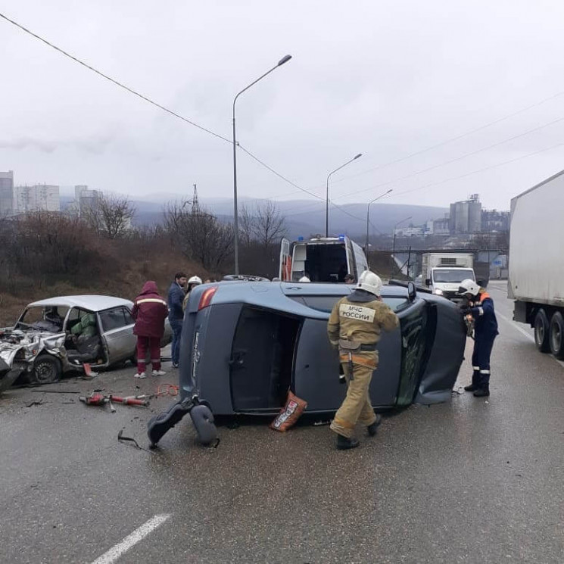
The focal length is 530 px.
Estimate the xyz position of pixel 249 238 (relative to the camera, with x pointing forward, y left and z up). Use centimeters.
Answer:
(4547, 280, 378)

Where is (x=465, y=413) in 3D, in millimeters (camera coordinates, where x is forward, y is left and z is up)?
(6078, -2109, -1516)

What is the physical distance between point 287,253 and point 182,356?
1031cm

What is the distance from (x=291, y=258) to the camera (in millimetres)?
15875

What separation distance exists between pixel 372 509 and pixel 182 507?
1.34 metres

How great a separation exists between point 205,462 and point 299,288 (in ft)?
6.80

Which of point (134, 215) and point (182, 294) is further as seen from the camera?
point (134, 215)

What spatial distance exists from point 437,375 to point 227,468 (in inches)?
119

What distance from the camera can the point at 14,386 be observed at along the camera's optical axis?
26.0ft

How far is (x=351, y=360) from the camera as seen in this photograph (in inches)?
189

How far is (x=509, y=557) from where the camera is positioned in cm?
307

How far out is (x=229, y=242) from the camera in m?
38.5

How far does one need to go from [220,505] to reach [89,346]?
6046 mm

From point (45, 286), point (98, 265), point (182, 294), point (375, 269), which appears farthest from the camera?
point (375, 269)

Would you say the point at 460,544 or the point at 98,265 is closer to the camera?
the point at 460,544

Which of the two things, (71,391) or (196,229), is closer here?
(71,391)

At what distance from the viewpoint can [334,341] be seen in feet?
16.2

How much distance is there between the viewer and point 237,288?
5.48 m

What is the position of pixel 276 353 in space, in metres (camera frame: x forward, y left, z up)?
(5.57, 0.06, -0.75)

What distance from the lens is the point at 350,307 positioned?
4.84 m

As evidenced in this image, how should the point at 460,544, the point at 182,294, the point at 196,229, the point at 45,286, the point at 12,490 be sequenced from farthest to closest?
the point at 196,229
the point at 45,286
the point at 182,294
the point at 12,490
the point at 460,544

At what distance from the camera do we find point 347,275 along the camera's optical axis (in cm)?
1477

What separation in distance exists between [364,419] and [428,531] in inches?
70.4
